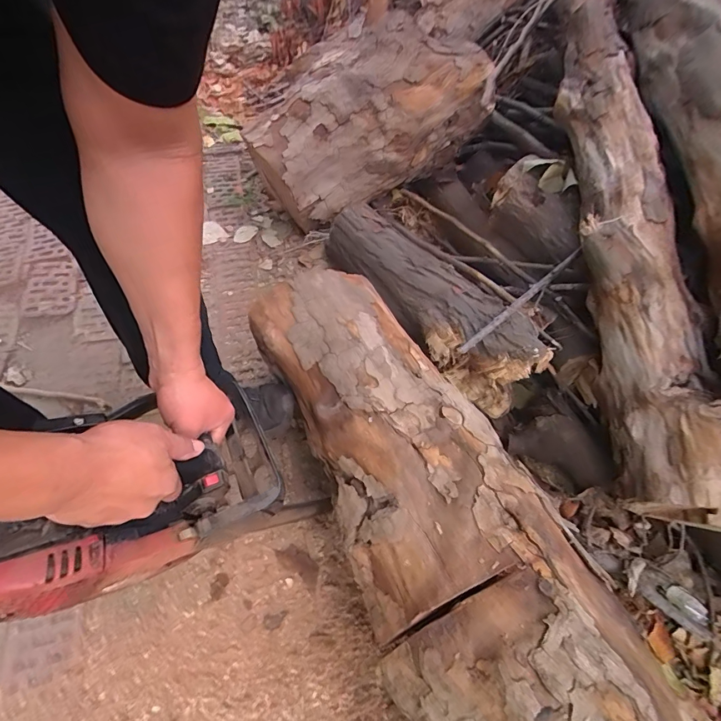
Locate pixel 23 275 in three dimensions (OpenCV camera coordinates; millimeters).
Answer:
(-892, -224, 1039)

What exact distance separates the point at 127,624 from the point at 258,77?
223.9 centimetres

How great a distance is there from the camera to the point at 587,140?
84.5 centimetres

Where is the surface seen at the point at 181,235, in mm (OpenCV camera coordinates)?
(-180, -125, 395)

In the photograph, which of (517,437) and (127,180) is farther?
(517,437)

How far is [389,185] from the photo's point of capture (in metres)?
1.150

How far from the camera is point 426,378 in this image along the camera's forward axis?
0.649 metres

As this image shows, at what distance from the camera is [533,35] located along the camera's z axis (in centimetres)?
125.0

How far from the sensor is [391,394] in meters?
0.612

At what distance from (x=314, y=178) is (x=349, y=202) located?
163 millimetres

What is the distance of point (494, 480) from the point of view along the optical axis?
54.1 centimetres

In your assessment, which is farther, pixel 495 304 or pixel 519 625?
pixel 495 304

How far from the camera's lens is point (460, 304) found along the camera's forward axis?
2.753 ft

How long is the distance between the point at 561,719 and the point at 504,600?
0.352 feet

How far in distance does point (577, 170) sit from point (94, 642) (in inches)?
51.53

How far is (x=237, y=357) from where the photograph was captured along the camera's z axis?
38.88 inches

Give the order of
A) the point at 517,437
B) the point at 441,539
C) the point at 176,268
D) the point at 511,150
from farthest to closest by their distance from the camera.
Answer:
the point at 511,150 > the point at 517,437 > the point at 441,539 > the point at 176,268

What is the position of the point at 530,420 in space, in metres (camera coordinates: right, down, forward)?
(0.385, 0.137, 0.890)

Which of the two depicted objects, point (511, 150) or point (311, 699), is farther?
point (511, 150)

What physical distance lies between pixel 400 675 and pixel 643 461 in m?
0.476

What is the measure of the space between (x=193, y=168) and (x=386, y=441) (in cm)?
40.4

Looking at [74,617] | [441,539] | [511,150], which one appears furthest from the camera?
[511,150]

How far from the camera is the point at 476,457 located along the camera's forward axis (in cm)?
55.8
